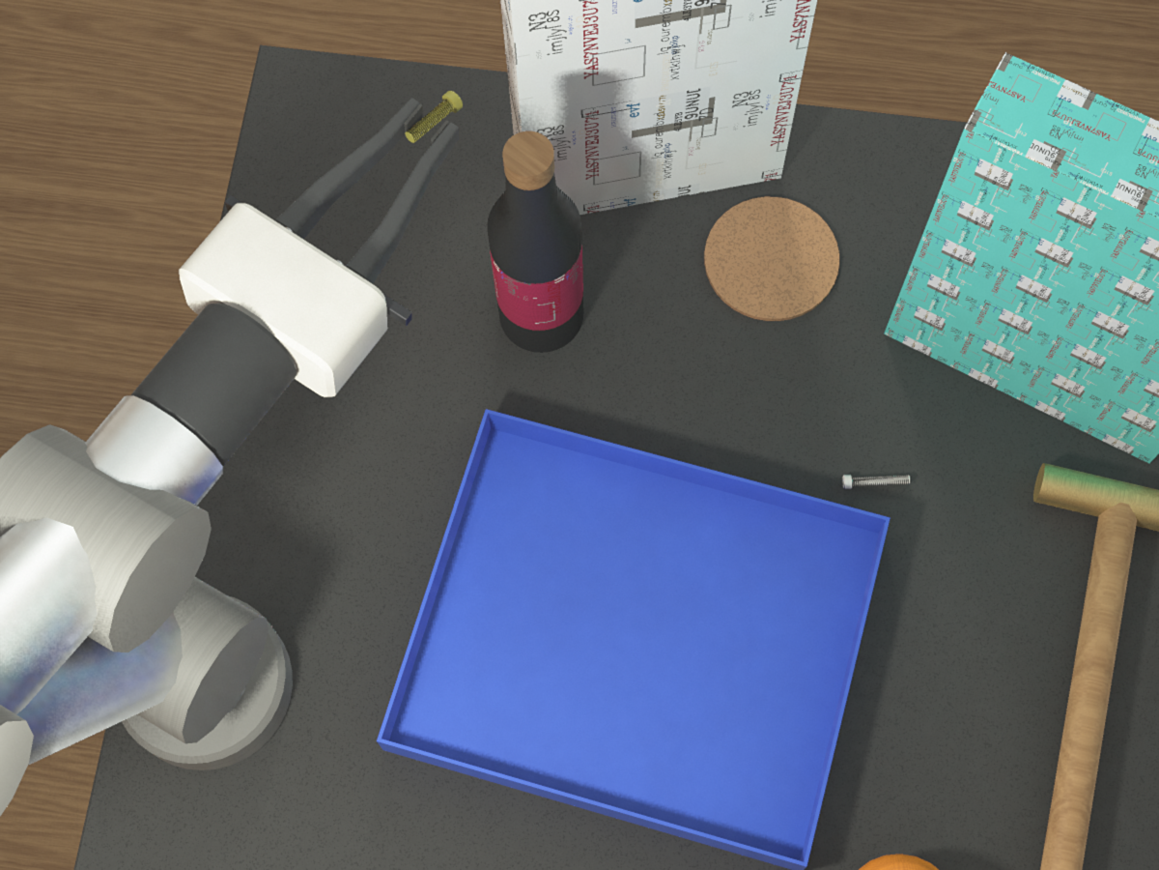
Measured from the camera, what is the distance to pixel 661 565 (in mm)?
1157

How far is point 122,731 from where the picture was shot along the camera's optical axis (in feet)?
3.696

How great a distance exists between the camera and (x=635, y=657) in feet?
3.726

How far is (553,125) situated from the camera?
1.122 metres

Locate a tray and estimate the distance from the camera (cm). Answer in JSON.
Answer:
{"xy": [638, 639], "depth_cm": 114.0}

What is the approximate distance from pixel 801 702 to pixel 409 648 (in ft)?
0.843

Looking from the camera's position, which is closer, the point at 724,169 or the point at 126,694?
the point at 126,694

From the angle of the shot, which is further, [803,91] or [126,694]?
[803,91]

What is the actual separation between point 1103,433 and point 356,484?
1.678ft

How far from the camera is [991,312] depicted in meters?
1.108

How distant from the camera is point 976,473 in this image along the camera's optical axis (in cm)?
117.9

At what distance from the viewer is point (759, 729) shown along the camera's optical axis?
1.119 metres

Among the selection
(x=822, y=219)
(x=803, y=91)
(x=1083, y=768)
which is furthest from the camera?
(x=803, y=91)

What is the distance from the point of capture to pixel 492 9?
208.5 centimetres

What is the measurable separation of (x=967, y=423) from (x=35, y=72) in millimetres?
1337

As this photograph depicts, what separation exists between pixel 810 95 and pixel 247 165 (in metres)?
0.953

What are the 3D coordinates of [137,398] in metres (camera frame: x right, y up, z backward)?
(-0.229, 0.019, -0.894)

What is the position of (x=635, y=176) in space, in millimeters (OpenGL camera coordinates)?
(39, 182, -1210)
